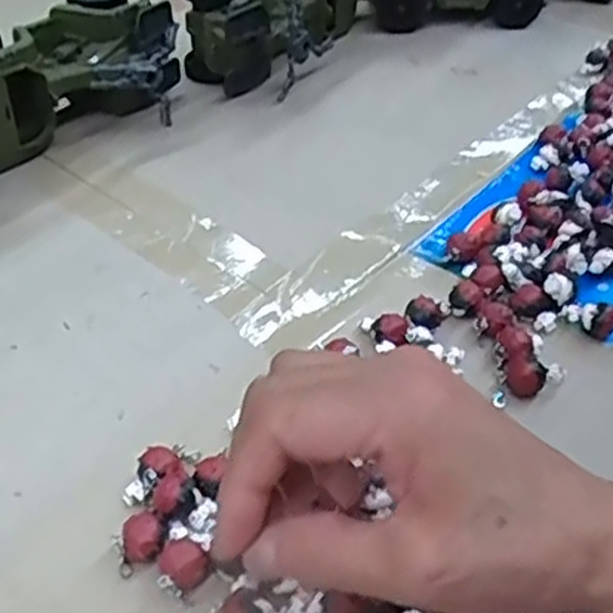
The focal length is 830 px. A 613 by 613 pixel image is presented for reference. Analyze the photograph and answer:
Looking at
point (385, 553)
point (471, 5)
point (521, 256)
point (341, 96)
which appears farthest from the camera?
point (471, 5)

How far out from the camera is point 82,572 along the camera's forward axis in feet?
1.14

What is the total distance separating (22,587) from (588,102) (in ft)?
1.74

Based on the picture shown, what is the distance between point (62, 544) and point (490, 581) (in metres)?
0.20

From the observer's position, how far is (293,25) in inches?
25.11

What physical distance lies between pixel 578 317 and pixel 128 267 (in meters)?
0.26

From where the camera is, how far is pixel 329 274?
19.59 inches

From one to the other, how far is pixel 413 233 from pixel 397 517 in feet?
1.06

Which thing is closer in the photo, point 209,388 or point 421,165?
point 209,388

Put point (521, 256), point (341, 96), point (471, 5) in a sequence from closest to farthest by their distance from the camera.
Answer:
point (521, 256)
point (341, 96)
point (471, 5)

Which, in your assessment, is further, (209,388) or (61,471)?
(209,388)

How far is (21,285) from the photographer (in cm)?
48.7

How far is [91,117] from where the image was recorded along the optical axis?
2.046 feet

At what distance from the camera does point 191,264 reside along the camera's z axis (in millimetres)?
505

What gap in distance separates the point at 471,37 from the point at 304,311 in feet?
1.31

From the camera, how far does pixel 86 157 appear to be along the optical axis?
0.58 meters

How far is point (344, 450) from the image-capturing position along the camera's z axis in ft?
0.77

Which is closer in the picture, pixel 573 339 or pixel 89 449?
pixel 89 449

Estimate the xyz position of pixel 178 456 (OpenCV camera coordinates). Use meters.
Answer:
(-0.058, 0.068, 0.377)

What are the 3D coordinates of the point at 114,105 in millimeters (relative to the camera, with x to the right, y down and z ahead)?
(-145, -151, 624)

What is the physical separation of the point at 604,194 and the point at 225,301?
260mm

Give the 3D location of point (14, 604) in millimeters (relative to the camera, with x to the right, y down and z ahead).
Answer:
(-117, 120, 337)

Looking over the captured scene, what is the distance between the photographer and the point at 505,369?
0.42 metres
